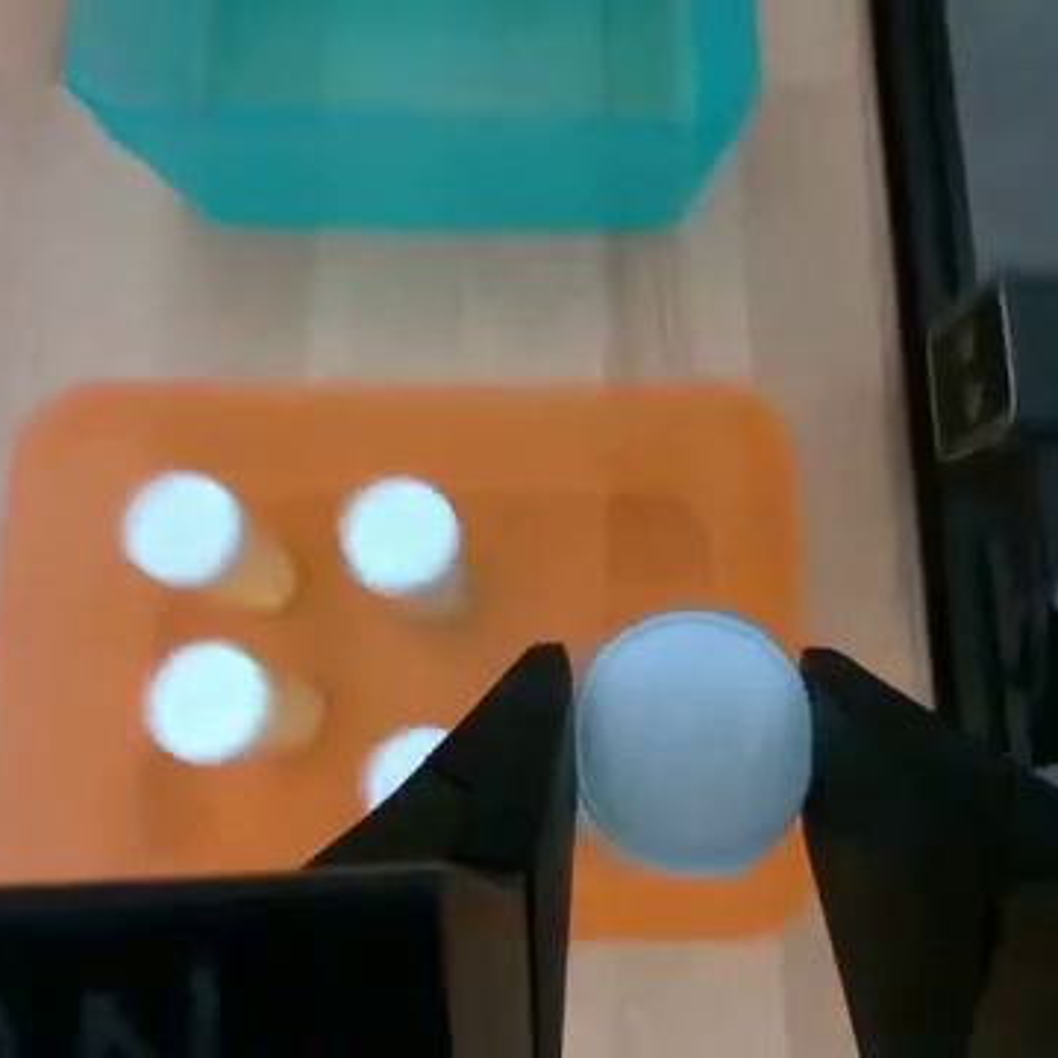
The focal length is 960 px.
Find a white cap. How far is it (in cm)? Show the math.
Position in the image: (207, 695)
Edge pixels: (148, 703), (268, 703)
Apparent size = 268 - 148 = 120 px
Physical size ≈ 2.7 cm
Depth = focal length * physical size / apparent size = 960 * 2.7 / 120 = 21.6 cm
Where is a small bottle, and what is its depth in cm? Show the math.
Position in the image: (195, 545)
Edge pixels: (201, 588), (225, 489)
Apparent size = sqrt((225 - 201)^2 + (588 - 489)^2) = 102 px
Physical size ≈ 2.4 cm
Depth = focal length * physical size / apparent size = 960 * 2.4 / 102 = 22.6 cm
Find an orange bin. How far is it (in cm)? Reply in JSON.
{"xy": [618, 486], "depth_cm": 30.0}
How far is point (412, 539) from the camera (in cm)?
22.3
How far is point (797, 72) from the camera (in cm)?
34.4
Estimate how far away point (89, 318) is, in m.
0.30
